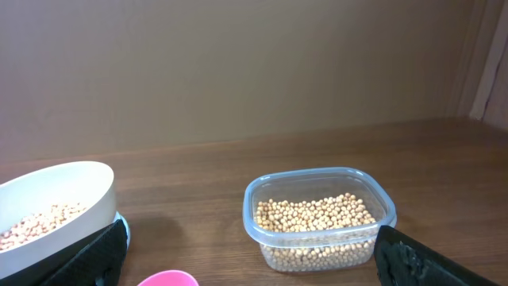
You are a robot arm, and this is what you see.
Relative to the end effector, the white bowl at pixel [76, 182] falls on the left.
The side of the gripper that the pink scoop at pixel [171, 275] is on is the left.
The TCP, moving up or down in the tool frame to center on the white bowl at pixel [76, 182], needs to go 13.5 centimeters down.
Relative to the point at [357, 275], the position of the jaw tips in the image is higher.
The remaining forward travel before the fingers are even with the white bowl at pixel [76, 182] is 24.0 centimeters.
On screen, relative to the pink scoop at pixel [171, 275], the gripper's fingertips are higher.
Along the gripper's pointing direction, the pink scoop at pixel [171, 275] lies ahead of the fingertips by 11.3 centimeters.
